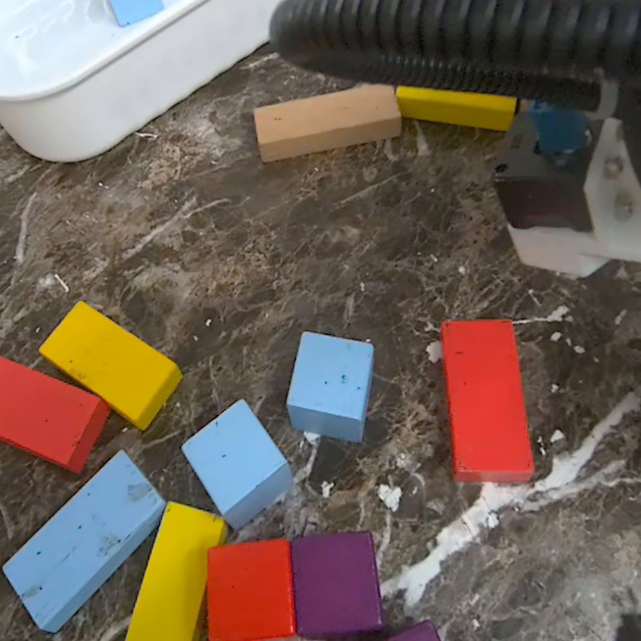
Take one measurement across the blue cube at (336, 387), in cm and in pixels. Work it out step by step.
Real size ≈ 3.0 cm
Endpoints: (291, 379), (368, 393)
Apparent size = √((368 - 291)² + (393 - 379)²) = 78 px
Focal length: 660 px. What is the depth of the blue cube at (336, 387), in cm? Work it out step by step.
Distance from the camera = focal length · real size / apparent size = 660 · 3.0 / 78 = 25.4 cm
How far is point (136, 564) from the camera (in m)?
0.262
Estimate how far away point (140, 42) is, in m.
0.321
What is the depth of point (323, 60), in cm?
9.2
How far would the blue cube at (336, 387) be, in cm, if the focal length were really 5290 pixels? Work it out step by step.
Distance from the camera = focal length · real size / apparent size = 5290 · 3.0 / 78 = 203.5 cm
